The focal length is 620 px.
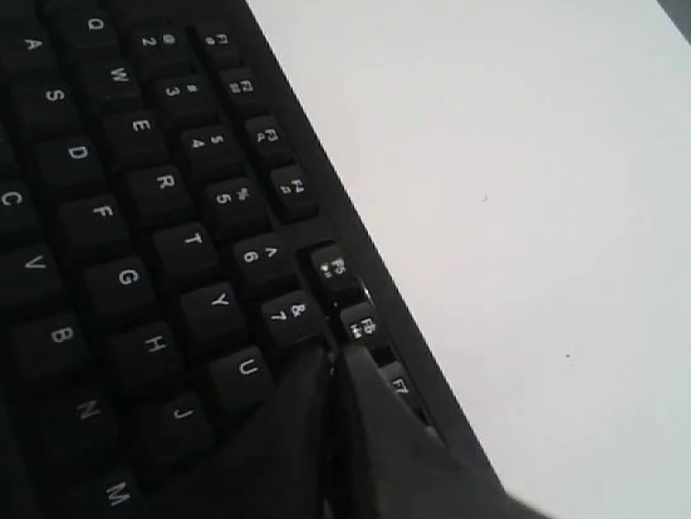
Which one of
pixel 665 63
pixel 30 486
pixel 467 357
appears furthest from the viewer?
pixel 665 63

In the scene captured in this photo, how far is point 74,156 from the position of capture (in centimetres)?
16.2

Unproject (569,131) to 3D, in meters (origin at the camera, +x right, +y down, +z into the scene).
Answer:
(0.105, -0.060, 0.296)

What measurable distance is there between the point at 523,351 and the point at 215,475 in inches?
6.96

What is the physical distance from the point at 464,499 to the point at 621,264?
230mm

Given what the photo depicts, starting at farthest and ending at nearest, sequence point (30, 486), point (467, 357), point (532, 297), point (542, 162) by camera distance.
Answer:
1. point (542, 162)
2. point (532, 297)
3. point (467, 357)
4. point (30, 486)

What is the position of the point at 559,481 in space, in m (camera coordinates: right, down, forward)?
(0.071, 0.074, 0.211)

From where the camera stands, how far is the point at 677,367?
0.845 feet

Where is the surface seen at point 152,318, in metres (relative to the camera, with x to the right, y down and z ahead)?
(-0.048, 0.015, 0.154)

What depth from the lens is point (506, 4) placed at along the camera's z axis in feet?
1.049

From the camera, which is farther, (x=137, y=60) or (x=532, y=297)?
(x=532, y=297)

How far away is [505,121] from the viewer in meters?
0.280

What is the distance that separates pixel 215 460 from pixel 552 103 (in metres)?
0.270

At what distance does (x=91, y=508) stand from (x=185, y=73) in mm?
126

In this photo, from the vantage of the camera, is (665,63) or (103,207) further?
(665,63)

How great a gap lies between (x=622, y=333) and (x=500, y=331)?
0.059 metres

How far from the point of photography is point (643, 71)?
34.6cm

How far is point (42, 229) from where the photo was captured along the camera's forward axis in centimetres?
15.2

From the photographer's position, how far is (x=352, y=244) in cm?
18.8

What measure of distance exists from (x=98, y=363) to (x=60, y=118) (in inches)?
2.70

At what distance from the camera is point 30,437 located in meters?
0.133

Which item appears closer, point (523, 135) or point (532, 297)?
point (532, 297)

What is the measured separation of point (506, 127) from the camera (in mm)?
278
